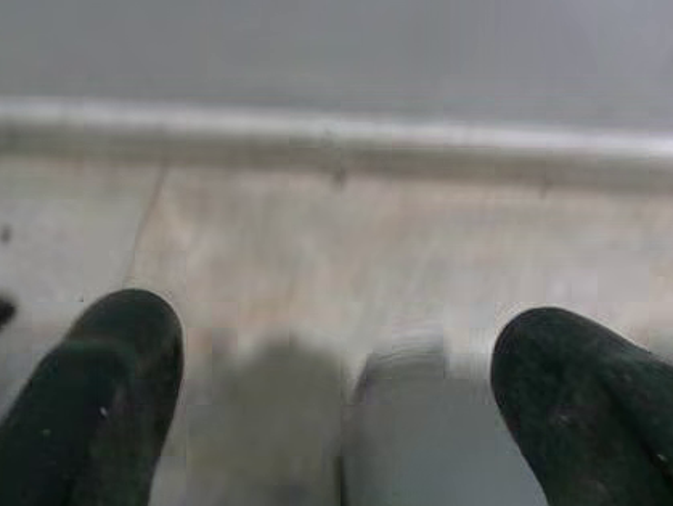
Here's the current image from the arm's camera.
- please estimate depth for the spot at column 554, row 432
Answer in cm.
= 8.6
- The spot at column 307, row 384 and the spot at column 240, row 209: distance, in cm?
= 17.9
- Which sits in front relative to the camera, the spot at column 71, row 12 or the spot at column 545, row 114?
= spot at column 71, row 12
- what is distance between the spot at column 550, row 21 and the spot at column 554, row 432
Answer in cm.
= 39.6
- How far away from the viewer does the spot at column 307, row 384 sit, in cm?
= 58.8
